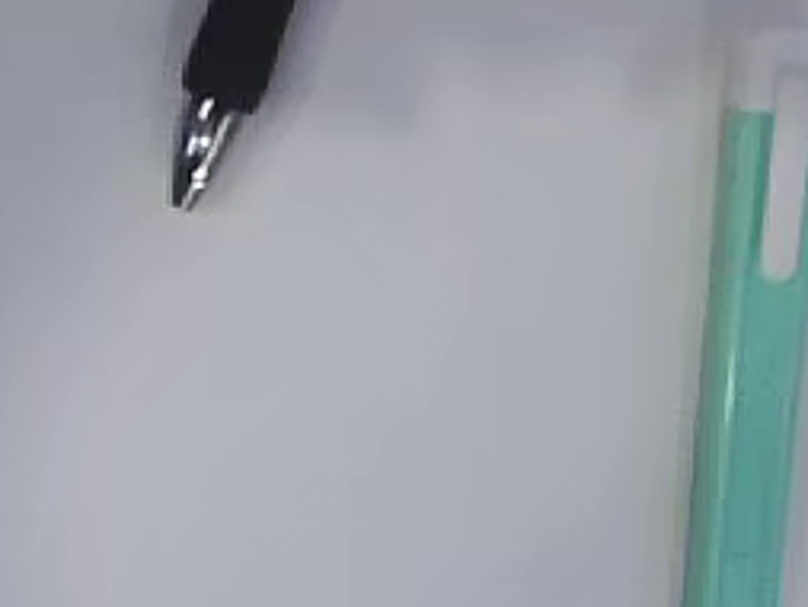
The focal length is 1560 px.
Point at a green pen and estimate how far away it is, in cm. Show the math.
Pixel: (780, 100)
Endpoints: (699, 399), (798, 409)
Apparent size = sqrt((798 - 699)^2 + (409 - 399)^2) = 100 px
Real size ≈ 1.6 cm
Distance from the camera = focal length * real size / apparent size = 1560 * 1.6 / 100 = 25.0 cm
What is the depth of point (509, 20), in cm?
23.1
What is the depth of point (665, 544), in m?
0.262
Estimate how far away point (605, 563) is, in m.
0.260
